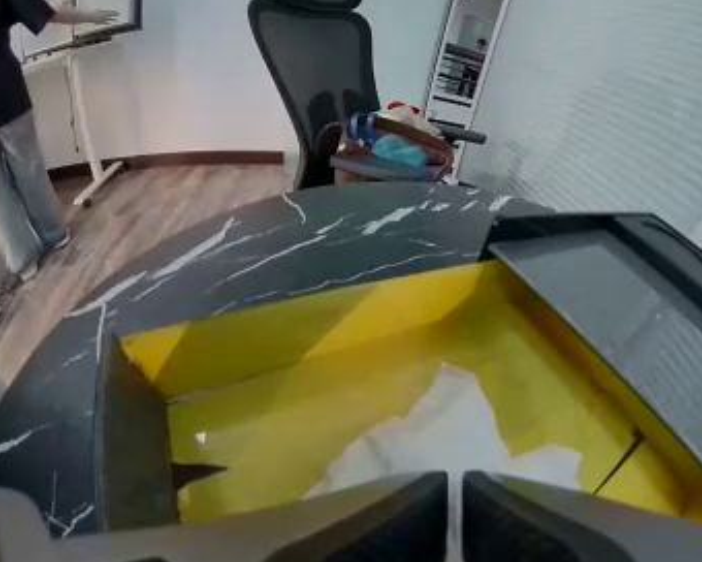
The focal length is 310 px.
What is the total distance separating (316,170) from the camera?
2.902 ft

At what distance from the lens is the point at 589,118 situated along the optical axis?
562 millimetres

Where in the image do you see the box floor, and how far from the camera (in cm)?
(257, 414), 15.1 cm

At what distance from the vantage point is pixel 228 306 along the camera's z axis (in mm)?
210

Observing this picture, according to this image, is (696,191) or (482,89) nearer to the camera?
(696,191)

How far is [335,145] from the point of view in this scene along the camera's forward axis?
2.768 ft

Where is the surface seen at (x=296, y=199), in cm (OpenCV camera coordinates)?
(-5.8, -8.3, 33.0)

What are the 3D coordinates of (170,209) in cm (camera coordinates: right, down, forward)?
(-100.6, -39.5, 171.8)

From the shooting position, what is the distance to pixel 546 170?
28.87 inches

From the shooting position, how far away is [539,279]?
0.15 meters

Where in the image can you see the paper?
(420,422)

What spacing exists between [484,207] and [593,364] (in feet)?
0.85

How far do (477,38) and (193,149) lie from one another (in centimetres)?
207.2

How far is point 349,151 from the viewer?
0.72 metres

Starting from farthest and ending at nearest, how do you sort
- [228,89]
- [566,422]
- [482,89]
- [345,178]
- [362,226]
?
[228,89] > [482,89] > [345,178] > [362,226] > [566,422]

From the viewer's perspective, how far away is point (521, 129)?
84.4 centimetres

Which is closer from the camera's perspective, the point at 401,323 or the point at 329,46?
the point at 401,323

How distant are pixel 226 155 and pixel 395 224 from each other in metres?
2.21

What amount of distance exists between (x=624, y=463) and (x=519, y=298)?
132 millimetres
